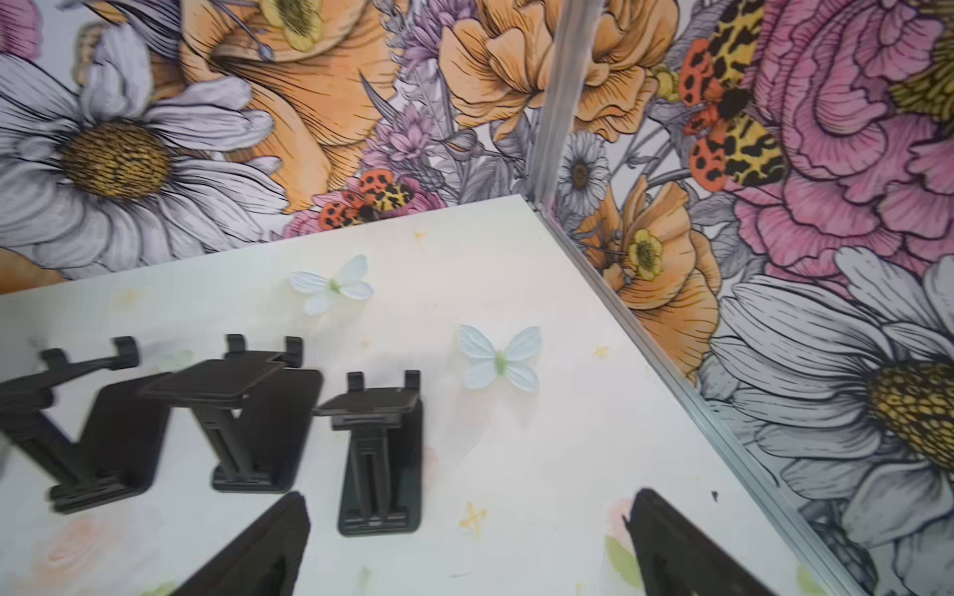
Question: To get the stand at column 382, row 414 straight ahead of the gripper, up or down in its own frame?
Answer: down

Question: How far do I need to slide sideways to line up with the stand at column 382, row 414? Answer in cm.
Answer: left: 6.3 centimetres

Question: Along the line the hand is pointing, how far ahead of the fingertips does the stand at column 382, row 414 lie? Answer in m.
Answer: 0.119 metres

